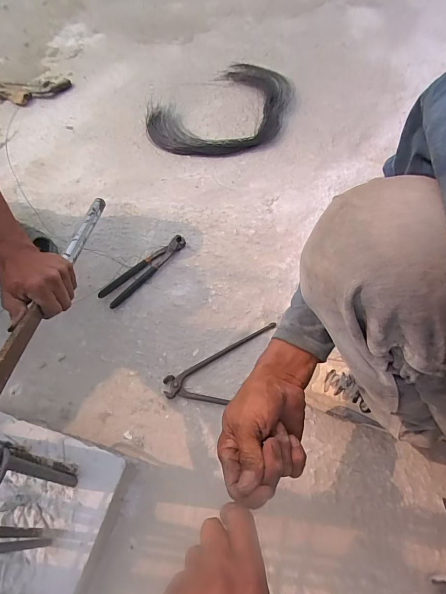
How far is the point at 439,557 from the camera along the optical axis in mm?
478

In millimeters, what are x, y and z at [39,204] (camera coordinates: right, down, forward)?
(-488, -246, 931)

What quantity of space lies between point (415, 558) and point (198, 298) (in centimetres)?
54.5

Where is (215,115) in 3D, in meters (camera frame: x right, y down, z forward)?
(-0.023, -0.595, 1.142)

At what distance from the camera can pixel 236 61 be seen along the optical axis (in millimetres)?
1295

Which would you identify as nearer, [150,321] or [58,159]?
[150,321]

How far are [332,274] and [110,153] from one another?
0.993 metres

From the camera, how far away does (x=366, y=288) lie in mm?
211

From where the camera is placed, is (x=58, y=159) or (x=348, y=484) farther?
(x=58, y=159)

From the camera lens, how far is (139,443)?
22.82 inches

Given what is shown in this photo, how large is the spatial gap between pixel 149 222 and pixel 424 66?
1184 mm

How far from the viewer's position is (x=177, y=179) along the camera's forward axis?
945mm

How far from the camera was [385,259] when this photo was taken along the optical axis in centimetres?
19.9

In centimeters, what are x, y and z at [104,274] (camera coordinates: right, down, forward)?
(-26.5, -5.1, 78.2)

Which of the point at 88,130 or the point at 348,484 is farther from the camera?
the point at 88,130

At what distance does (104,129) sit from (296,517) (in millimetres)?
1166

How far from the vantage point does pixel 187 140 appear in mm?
1037

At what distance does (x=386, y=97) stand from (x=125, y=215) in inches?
36.80

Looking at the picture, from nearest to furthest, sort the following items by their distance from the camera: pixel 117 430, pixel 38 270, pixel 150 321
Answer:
pixel 38 270, pixel 117 430, pixel 150 321

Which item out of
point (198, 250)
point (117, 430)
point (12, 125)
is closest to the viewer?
point (117, 430)

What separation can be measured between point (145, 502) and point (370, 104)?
1.257 m

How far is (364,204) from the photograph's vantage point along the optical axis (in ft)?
0.733

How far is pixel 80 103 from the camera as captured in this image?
1233 mm
